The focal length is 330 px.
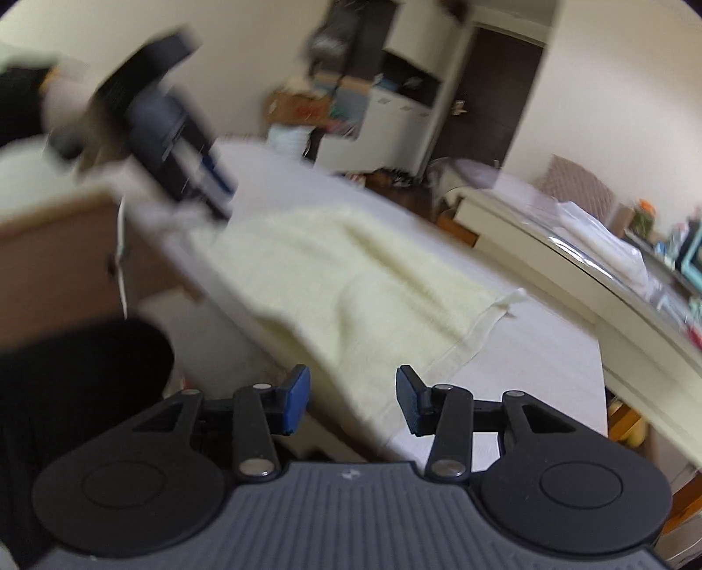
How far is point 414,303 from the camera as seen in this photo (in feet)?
1.033

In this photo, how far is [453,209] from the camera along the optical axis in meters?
0.530

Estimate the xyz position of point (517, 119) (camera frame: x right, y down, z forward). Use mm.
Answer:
(1644, -1762, 2593)

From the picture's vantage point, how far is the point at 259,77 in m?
1.731

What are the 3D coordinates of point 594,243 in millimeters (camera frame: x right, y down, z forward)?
(398, -88, 422)

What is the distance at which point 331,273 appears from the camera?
12.37 inches

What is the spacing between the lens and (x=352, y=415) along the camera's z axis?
0.656ft

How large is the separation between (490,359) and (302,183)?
409 mm

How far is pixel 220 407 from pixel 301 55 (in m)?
2.508

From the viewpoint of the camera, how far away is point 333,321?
26.0cm

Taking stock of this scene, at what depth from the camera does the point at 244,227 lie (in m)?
0.344

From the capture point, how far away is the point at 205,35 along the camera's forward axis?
1.252 m

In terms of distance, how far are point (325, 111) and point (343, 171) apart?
23.62 inches

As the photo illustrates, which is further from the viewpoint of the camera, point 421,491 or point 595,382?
point 595,382

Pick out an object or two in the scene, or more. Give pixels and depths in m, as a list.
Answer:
- towel (351, 281): 0.313 m

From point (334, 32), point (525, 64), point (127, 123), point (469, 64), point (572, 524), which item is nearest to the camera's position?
point (572, 524)

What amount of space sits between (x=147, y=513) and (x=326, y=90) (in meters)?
2.835

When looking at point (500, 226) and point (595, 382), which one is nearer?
point (595, 382)
